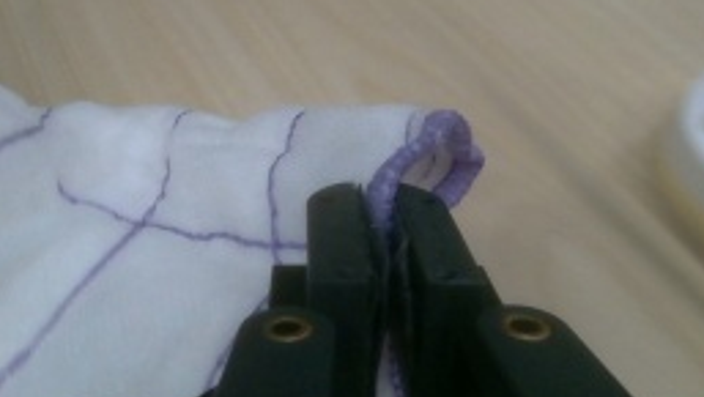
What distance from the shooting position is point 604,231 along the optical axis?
0.194m

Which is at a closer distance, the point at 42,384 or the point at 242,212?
the point at 42,384

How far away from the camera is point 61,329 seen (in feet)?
0.344

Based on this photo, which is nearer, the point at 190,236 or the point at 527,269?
the point at 190,236

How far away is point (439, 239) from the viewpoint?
8.1cm

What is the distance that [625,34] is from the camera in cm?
24.7

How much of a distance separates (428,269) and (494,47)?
18.3 centimetres

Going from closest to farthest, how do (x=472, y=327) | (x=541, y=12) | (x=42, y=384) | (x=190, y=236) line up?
(x=472, y=327)
(x=42, y=384)
(x=190, y=236)
(x=541, y=12)

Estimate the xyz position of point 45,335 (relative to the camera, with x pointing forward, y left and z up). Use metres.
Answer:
(0.103, 0.055, -0.025)

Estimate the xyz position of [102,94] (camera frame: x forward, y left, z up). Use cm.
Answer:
(21.2, 9.1, 3.8)

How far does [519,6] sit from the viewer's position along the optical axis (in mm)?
252

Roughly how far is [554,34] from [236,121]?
5.28 inches

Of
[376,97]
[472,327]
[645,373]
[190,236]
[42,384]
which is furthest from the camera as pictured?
[376,97]

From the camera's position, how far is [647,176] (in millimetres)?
208

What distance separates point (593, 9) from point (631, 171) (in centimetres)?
8.4

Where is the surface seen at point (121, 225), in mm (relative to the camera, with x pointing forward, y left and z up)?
(125, 49, -6)

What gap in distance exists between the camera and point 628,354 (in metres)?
0.172

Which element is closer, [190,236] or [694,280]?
[190,236]

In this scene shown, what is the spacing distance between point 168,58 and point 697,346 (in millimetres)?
200

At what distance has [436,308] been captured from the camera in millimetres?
73

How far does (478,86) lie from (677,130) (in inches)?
2.66

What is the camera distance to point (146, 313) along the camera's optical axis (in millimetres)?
111

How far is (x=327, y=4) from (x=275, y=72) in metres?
0.044
